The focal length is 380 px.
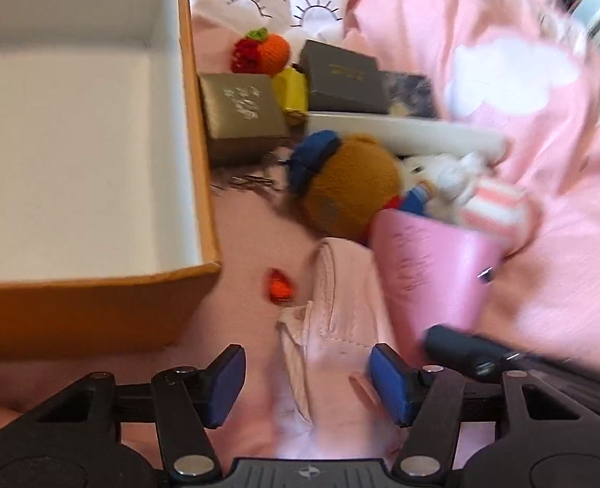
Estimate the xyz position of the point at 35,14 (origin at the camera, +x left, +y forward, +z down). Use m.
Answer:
(0.239, 0.239, -0.211)

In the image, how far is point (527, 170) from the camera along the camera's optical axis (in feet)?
0.883

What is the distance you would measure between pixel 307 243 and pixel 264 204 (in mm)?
42

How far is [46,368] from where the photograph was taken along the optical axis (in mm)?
171

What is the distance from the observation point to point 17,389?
0.516 feet

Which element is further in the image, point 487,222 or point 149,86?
point 149,86

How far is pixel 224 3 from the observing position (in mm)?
342

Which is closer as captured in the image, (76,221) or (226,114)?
(76,221)

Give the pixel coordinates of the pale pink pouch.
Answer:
(338,325)

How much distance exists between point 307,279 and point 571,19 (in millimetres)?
763

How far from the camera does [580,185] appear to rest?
27.5 centimetres

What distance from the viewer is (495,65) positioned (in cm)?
31.0

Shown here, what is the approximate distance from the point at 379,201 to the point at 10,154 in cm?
25.9

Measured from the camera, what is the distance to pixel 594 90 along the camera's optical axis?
0.267 metres

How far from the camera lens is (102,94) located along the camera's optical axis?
271mm

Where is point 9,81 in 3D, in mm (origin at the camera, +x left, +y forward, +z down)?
(243, 232, -139)

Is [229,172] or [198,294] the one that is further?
[229,172]

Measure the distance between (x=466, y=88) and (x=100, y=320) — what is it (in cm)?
35.1
